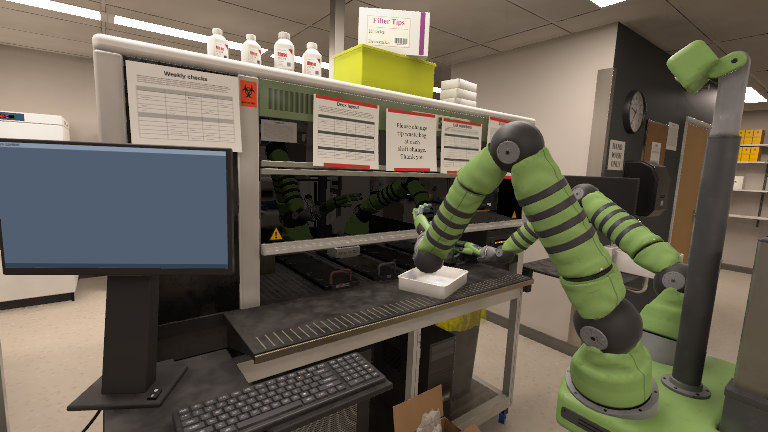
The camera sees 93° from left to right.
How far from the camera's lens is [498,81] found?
10.938 ft

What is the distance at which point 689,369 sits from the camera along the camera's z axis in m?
0.81

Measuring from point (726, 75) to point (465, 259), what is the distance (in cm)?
114.9

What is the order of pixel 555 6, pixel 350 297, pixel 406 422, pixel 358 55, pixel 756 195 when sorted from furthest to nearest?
1. pixel 756 195
2. pixel 555 6
3. pixel 406 422
4. pixel 358 55
5. pixel 350 297

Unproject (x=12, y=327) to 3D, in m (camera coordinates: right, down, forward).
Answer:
(-3.068, 0.921, 3.034)

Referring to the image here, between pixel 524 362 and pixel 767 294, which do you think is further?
pixel 524 362

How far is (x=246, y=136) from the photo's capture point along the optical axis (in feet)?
3.42

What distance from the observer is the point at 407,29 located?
1.40 metres

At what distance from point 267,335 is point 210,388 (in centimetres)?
16.6

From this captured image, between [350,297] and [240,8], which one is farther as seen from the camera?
[240,8]

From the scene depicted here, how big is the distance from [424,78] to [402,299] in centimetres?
88.8

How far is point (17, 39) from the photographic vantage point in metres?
3.50

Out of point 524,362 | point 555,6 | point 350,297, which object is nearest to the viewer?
point 350,297

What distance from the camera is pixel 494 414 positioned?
2.02m

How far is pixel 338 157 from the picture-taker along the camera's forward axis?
120.0 cm

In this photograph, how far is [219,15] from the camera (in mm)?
2721

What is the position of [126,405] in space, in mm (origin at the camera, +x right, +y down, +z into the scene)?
(-532, 391, 759)

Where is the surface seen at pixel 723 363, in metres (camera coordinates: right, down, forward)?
(0.882, 0.383, 0.955)

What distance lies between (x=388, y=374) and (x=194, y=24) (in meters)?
2.99

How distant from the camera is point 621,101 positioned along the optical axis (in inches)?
107.75

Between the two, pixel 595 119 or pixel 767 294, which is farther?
pixel 595 119

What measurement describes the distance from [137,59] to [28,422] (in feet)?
7.46

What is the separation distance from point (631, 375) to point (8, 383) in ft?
10.92
